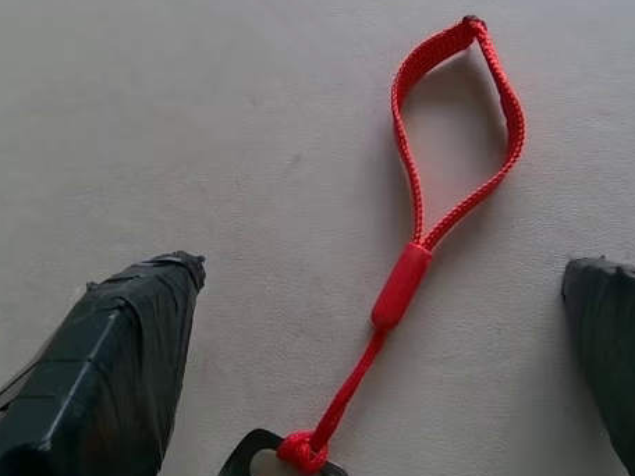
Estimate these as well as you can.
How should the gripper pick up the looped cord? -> Pinch it gently at the thick sleeve
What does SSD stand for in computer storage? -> Solid-state drive
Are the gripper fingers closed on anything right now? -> No, they're open
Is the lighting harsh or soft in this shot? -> It's soft and fairly dim, with only faint shadows around the cord.
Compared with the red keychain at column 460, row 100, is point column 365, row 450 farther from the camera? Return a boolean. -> False
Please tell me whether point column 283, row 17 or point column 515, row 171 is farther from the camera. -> Looks like point column 283, row 17.
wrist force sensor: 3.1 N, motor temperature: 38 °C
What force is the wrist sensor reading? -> The wrist force sensor reads 3.1 N.
